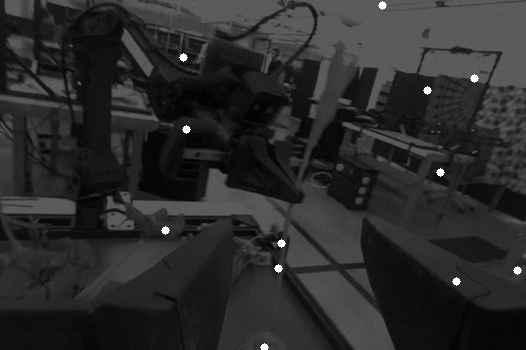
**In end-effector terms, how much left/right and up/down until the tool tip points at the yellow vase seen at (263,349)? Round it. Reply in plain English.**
To face the yellow vase seen at (263,349) head-on, the hand should translate 0 in left and 10 in down.

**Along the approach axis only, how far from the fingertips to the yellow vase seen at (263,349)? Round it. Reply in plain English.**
Counting only the direction the gripper points, the yellow vase seen at (263,349) is ahead of the jaw tips by 7 in.

